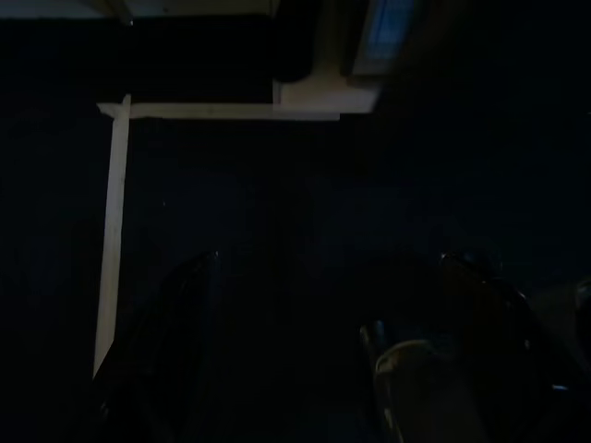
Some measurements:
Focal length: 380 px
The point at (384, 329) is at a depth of 18.1 in.
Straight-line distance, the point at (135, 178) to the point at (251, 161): 6.0 in.
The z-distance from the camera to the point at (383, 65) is 18.5 in.
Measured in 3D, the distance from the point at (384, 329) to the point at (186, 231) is 10.9 in.
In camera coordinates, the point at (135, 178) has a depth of 19.1 in.
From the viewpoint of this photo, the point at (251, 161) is 19.2 in away.
